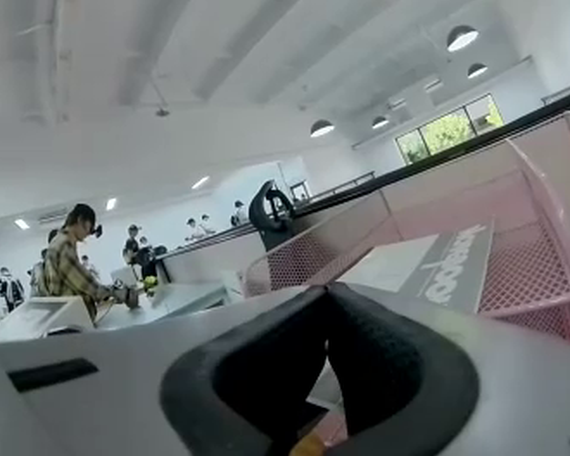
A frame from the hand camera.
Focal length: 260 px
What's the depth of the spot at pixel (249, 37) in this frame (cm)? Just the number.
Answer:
331.1
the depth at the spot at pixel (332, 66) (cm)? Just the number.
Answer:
450.8
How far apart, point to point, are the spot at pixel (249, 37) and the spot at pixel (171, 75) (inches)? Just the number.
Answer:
57.7
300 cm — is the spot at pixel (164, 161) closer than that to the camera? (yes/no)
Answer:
No.
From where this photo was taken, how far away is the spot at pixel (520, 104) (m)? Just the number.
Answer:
4.019
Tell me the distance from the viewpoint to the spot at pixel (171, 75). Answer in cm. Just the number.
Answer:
372.6
